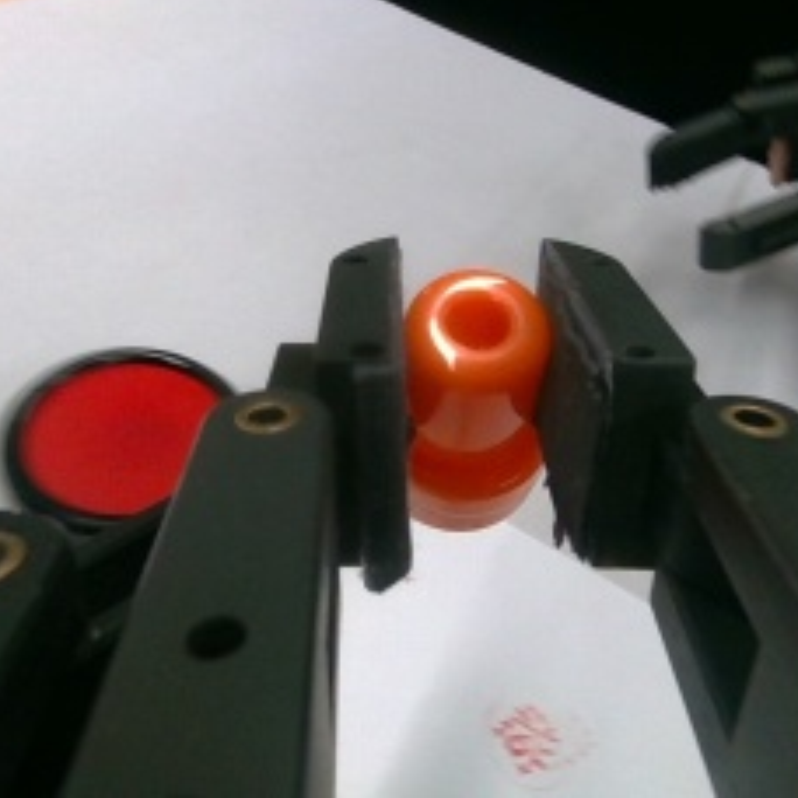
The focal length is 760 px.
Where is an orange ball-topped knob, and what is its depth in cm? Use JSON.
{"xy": [474, 316], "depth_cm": 10.4}
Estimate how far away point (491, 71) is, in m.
0.484
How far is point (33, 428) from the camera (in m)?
0.209
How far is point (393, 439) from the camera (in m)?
0.083
